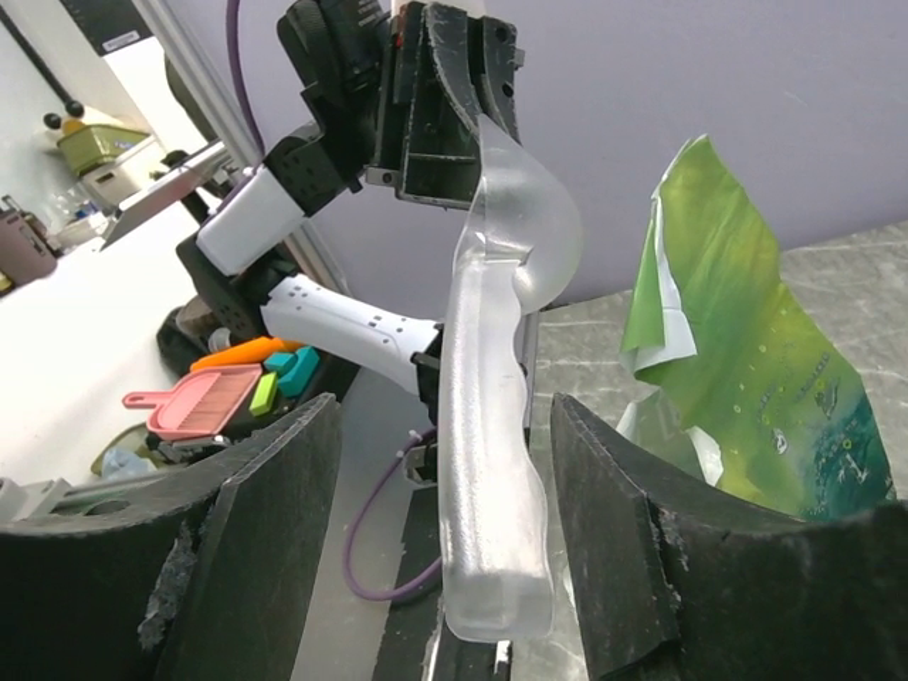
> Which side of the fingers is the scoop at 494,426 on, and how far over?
right: 12 millimetres
